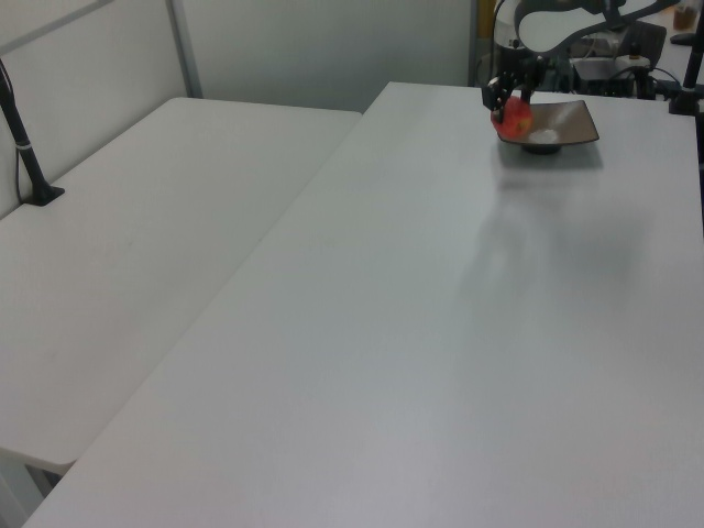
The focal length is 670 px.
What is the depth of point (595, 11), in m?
0.971
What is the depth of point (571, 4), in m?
0.985
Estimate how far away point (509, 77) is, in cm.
125.7
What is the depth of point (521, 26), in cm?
104.2
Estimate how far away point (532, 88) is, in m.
1.312
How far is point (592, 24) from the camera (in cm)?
98.7
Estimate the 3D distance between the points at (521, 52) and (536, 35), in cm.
16.7
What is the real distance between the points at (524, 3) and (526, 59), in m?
0.183
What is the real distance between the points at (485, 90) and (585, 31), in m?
0.284
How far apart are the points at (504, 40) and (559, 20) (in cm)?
18.6
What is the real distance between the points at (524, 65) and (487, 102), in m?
0.104
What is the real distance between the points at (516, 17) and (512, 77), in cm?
21.1
